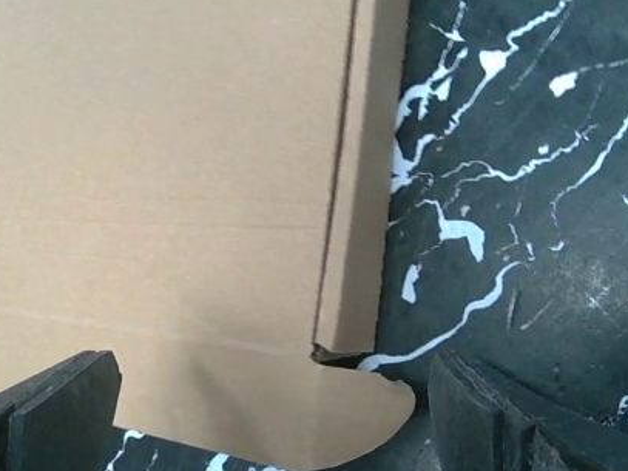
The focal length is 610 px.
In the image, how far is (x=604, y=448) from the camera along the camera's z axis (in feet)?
0.258

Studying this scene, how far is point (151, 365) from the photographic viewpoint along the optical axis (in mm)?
177

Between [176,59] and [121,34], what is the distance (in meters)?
0.028

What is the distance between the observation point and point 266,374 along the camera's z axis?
0.160 meters

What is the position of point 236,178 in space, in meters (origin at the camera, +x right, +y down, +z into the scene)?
(-0.022, -0.016, 0.175)

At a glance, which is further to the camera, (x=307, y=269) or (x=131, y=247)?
(x=131, y=247)

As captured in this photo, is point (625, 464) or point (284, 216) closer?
point (625, 464)

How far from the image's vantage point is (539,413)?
0.096m

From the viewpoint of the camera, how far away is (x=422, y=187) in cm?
18.3

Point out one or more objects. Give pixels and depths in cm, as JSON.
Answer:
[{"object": "box", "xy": [131, 166], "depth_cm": 19.5}]

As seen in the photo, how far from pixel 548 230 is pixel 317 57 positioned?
7.8 centimetres

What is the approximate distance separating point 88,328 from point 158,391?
0.035 metres

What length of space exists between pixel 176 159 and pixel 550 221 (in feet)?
0.358

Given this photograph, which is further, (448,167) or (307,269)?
(448,167)

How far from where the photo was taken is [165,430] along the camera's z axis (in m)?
0.171

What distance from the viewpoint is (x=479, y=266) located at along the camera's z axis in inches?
6.72

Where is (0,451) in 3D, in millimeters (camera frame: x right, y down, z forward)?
(-51, 35, 94)

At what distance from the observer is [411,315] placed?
6.99 inches
